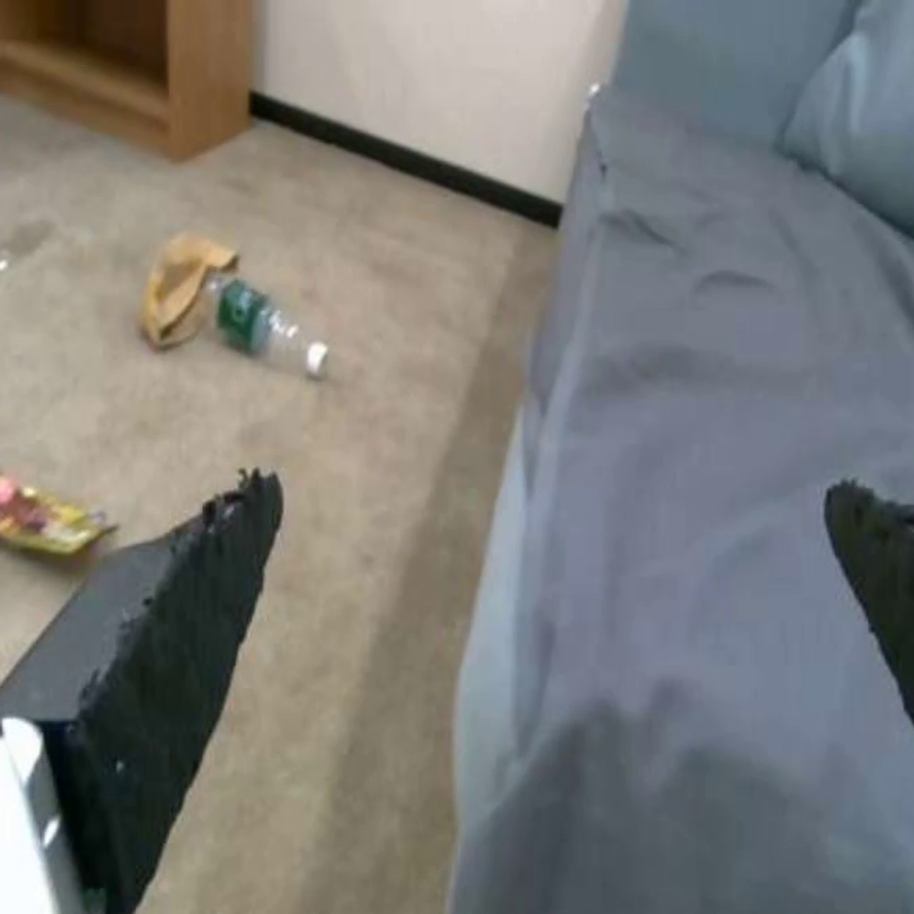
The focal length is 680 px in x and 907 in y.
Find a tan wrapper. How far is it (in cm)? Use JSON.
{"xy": [190, 254], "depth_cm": 95.4}
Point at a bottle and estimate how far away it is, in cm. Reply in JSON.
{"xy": [254, 328], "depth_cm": 91.5}
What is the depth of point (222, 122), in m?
1.48
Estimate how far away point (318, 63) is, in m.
1.60
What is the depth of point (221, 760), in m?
0.53
